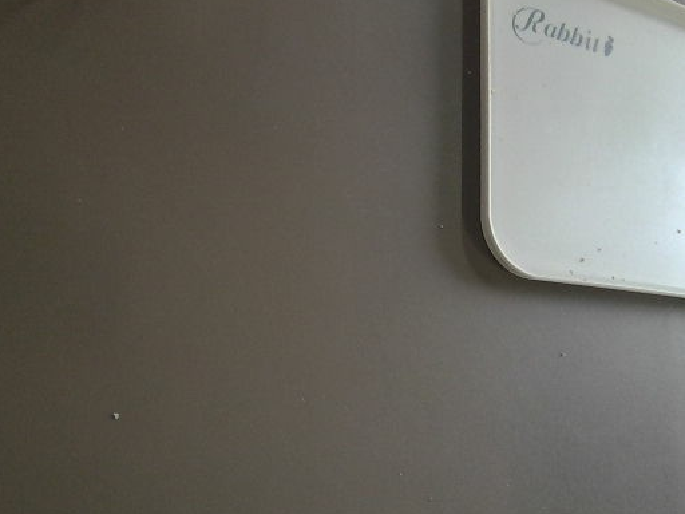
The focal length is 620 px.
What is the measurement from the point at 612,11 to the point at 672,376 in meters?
0.256

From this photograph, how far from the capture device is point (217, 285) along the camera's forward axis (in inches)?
11.62

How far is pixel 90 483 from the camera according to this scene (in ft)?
0.847

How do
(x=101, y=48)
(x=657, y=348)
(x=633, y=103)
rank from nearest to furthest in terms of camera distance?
(x=101, y=48) → (x=657, y=348) → (x=633, y=103)

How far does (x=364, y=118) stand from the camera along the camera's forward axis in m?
0.345

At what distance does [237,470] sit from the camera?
282 millimetres

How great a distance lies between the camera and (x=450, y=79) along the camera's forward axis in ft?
1.224

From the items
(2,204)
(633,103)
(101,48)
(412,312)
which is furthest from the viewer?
(633,103)

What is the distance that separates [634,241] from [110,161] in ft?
1.057

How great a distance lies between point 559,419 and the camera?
357 mm

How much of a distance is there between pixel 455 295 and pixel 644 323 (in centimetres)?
14.4

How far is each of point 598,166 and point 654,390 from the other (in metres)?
0.148

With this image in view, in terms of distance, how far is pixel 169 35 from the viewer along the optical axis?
0.310 m

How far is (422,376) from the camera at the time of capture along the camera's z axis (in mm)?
327

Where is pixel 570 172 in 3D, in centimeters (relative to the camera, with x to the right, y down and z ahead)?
(14.5, -5.4, 39.5)

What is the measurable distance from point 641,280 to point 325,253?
0.219 meters

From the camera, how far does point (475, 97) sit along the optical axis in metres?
0.378

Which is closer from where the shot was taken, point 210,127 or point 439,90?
point 210,127

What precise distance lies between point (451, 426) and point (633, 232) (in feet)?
0.617

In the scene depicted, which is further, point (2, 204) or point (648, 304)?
point (648, 304)

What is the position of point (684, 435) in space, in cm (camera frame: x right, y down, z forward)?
(22.1, 11.6, 39.3)

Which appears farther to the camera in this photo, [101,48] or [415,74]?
[415,74]

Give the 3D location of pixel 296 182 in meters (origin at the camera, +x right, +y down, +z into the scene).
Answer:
(-0.024, -0.038, 0.321)
